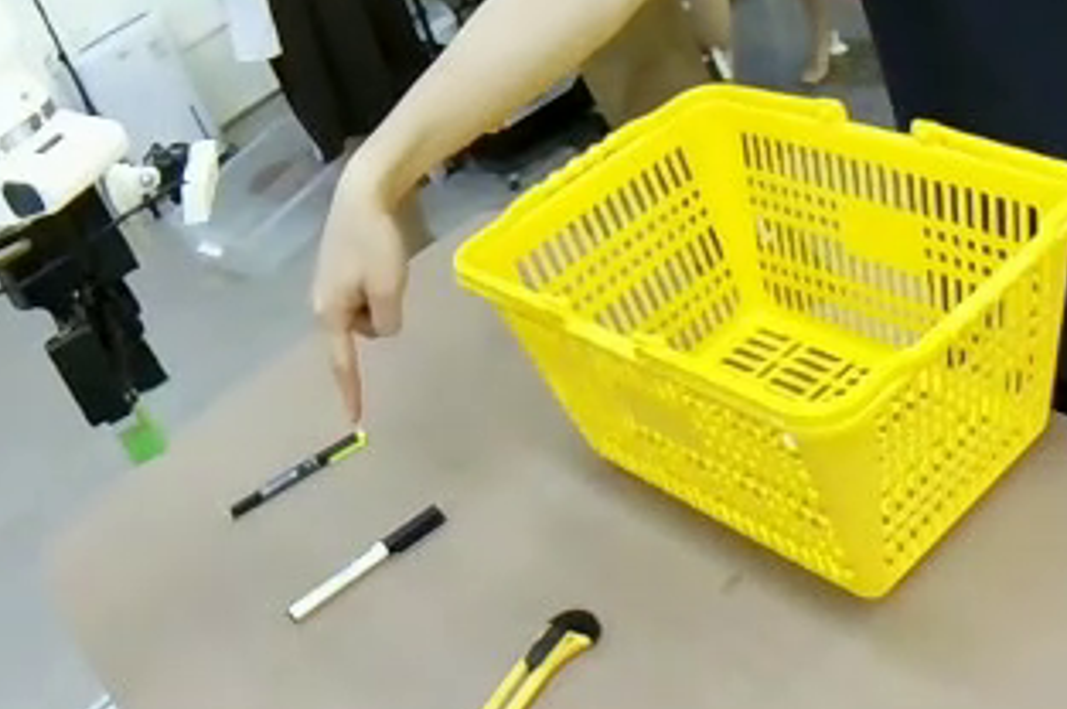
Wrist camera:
Q: I'm about to grab the basket @ <789, 308>. How wide is it in centimeters? Answer in JSON.
A: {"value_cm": 37.2}
Q: Estimate the camera's range to the basket @ <789, 308>. Answer in centimeters. Answer in JSON.
A: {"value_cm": 95.4}
